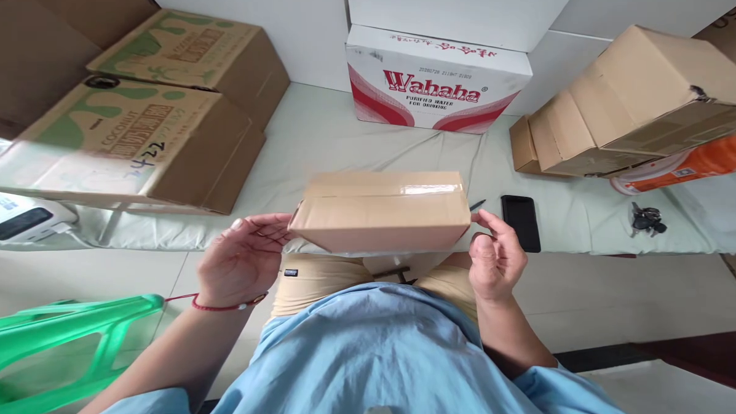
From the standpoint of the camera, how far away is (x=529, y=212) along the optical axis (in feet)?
1.205

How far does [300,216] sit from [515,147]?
0.537 metres

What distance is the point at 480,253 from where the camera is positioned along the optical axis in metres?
0.189

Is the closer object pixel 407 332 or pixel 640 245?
pixel 407 332

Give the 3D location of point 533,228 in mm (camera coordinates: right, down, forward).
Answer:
(361, 64, 355)

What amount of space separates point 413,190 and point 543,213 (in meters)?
0.380

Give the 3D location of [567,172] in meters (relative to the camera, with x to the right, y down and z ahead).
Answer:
(0.434, -0.099, 0.333)

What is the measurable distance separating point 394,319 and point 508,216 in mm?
342

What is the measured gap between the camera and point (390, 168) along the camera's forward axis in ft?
1.413

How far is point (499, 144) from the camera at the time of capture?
0.450 m

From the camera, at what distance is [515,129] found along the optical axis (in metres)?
0.436

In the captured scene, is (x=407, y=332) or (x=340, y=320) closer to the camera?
(x=407, y=332)

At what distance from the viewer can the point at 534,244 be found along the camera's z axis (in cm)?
34.4

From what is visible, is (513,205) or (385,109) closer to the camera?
(513,205)

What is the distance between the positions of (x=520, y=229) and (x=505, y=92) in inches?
14.72

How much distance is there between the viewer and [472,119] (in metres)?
0.419

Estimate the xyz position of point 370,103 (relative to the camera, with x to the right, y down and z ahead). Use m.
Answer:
(0.009, -0.300, 0.431)

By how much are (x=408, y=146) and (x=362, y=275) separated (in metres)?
0.422

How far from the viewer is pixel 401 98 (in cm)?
40.1

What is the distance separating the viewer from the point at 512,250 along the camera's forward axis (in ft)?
0.621

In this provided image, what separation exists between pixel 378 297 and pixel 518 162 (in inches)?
20.00
